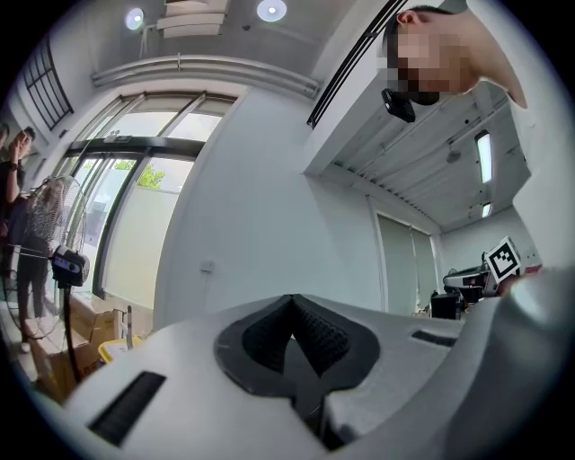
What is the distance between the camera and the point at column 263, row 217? 1.22 m
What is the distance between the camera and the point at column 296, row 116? 2.06 m
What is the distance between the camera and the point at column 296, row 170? 1.57 m
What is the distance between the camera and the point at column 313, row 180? 1.61 m
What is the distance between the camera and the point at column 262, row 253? 1.11 m
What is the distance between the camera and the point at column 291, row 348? 0.53 m
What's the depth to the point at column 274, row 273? 1.09 m
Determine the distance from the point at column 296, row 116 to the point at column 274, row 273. 2.62 m
